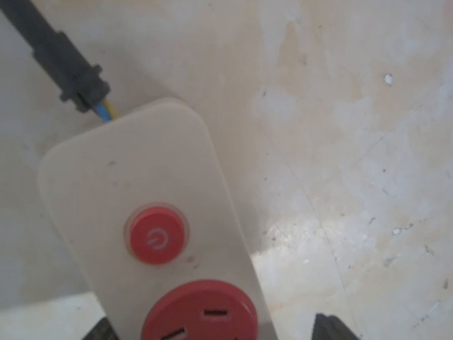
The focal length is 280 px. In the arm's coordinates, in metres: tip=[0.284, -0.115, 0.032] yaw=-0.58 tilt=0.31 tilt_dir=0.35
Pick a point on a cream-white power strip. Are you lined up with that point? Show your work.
Cream-white power strip: at (132, 184)
Where the gripper would land: (210, 321)
Error right in the image ≈ -0.022 m
Error up in the image ≈ 0.049 m
Image right, in the arm's axes = (cos(yaw), sin(yaw)) = (cos(-0.58), sin(-0.58)) = (0.836, -0.548)
Image up, in the arm's axes = (-sin(yaw), cos(yaw)) = (0.548, 0.836)
Move = error right × image right + error up × image up = -0.022 × (0.836, -0.548) + 0.049 × (0.548, 0.836) = (0.008, 0.053) m
Goal = tip + move = (0.284, -0.115) + (0.008, 0.053) = (0.292, -0.062) m
Length of the move = √(0.008² + 0.053²) = 0.054 m
Lined up (within 0.02 m)? 0.054 ≥ 0.02, so no
